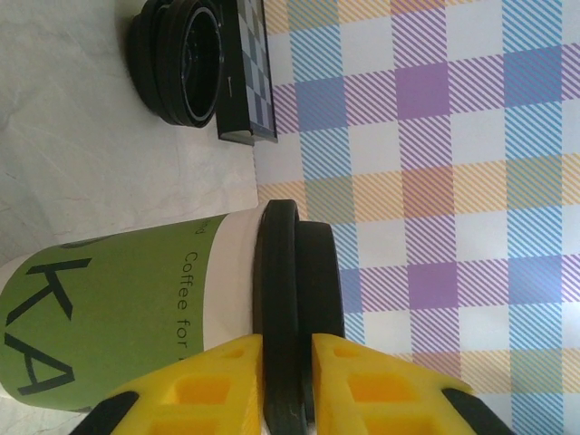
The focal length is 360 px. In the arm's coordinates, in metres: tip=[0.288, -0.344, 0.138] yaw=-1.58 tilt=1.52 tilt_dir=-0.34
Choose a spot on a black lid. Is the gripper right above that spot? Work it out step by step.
Black lid: at (294, 300)
Where the gripper would land: (287, 353)
Gap right in the picture ≈ -0.011 m
Gap up in the picture ≈ 0.009 m
Picture right, in the arm's axes = (cos(yaw), sin(yaw)) = (cos(-1.58), sin(-1.58)) = (-0.009, -1.000)
Picture up, in the arm's axes = (-sin(yaw), cos(yaw)) = (1.000, -0.009)
Move = gap right * picture right + gap up * picture up = -0.011 * (-0.009, -1.000) + 0.009 * (1.000, -0.009) = (0.009, 0.011) m
Target = tip + move = (0.288, -0.344) + (0.009, 0.011) = (0.297, -0.333) m
Length of the move = sqrt(0.009^2 + 0.011^2) = 0.014 m
Lined up (within 0.02 m)? 0.014 < 0.02, so yes
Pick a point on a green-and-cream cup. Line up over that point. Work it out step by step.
Green-and-cream cup: at (127, 317)
Where the gripper would land: (287, 353)
Gap right in the picture ≈ 0.001 m
Gap up in the picture ≈ 0.016 m
Picture right, in the arm's axes = (cos(yaw), sin(yaw)) = (cos(-1.58), sin(-1.58)) = (-0.009, -1.000)
Picture up, in the arm's axes = (-sin(yaw), cos(yaw)) = (1.000, -0.009)
Move = gap right * picture right + gap up * picture up = 0.001 * (-0.009, -1.000) + 0.016 * (1.000, -0.009) = (0.016, -0.001) m
Target = tip + move = (0.288, -0.344) + (0.016, -0.001) = (0.304, -0.345) m
Length of the move = sqrt(0.016^2 + (-0.001)^2) = 0.016 m
Lined up before the move (within 0.02 m)? 0.016 < 0.02, so yes
